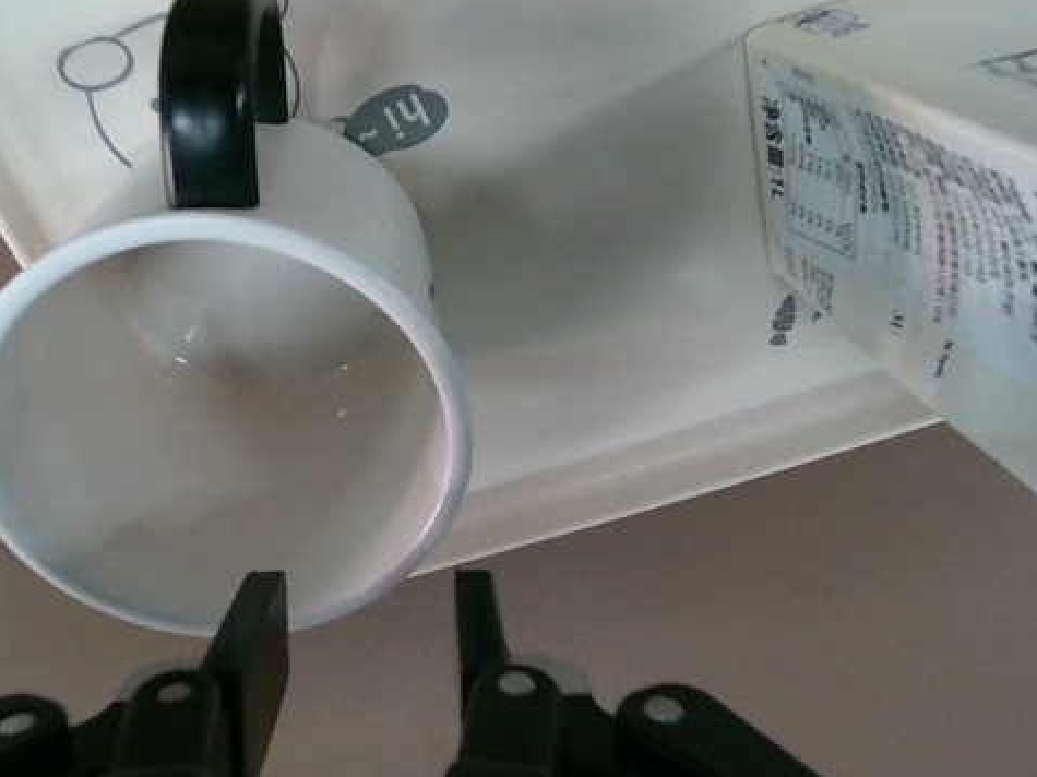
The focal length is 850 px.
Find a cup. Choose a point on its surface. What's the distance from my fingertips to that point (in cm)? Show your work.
Where the fingertips would meet: pixel (370, 619), depth ≈ 16.4 cm
Cup: pixel (210, 393), depth ≈ 22.8 cm
Forward = object depth − fingertip depth = 22.8 − 16.4 = 6.4 cm
Right of the fingertips ≈ -4.7 cm
Down from the fingertips ≈ -3.7 cm
Total distance = √(forward² + right² + down²) = √(6.4² + (-4.7)² + (-3.7)²) = 8.8 cm
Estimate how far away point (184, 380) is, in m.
0.23
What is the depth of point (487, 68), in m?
0.22
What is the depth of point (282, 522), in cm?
19.6
